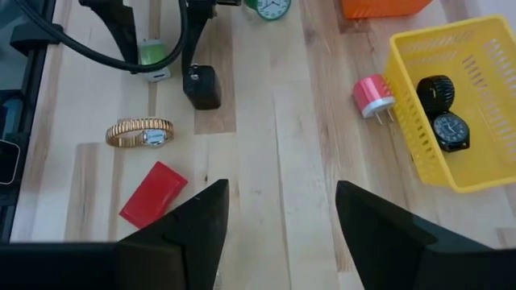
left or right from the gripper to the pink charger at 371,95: right
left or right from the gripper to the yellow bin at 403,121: right
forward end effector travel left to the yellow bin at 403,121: 6.4 in
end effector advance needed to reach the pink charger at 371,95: 6.6 in
